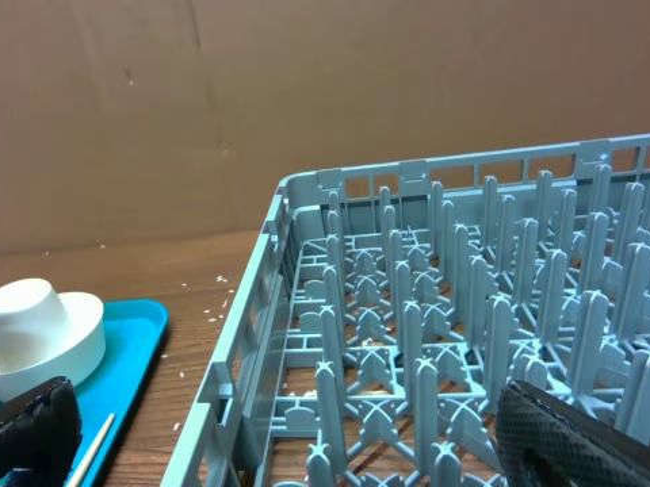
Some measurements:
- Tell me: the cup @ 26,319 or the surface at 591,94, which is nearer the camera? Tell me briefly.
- The cup @ 26,319 is closer to the camera.
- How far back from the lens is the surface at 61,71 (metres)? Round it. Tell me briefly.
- The depth is 0.54 m.
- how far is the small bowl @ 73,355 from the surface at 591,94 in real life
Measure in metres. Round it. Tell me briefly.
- About 0.64 m, straight-line.
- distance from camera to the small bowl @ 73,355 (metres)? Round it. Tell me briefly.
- Around 0.35 m.
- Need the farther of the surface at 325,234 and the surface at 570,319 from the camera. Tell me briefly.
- the surface at 325,234
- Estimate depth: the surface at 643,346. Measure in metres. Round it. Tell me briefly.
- About 0.35 m from the camera.
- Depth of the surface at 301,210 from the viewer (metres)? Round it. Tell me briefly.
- That's 0.52 m.
